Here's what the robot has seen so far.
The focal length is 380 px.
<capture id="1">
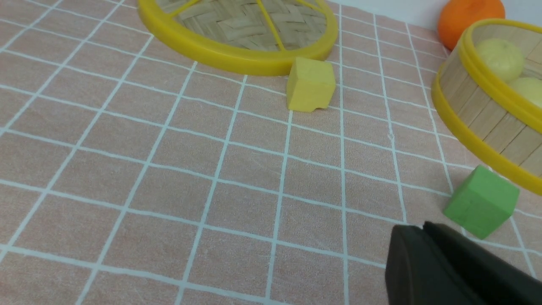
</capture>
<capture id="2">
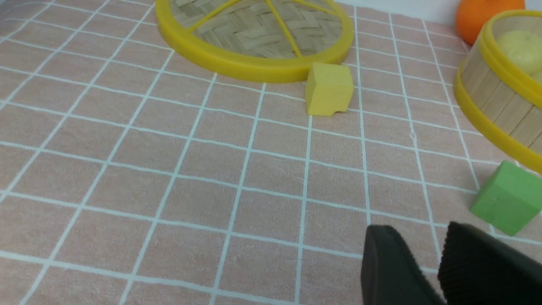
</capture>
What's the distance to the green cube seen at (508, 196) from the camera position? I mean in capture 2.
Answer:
275mm
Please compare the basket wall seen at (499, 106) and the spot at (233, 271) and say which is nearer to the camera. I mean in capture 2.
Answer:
the spot at (233, 271)
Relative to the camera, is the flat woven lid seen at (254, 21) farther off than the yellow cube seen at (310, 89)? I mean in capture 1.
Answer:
yes
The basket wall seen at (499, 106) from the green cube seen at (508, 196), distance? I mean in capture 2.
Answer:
111mm
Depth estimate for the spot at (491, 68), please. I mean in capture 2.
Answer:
353mm
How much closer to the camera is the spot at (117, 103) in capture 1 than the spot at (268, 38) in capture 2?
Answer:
86mm
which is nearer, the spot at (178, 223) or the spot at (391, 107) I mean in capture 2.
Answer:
the spot at (178, 223)
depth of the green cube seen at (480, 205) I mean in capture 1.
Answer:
281mm
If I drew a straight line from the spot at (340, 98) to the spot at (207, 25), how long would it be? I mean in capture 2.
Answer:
154mm
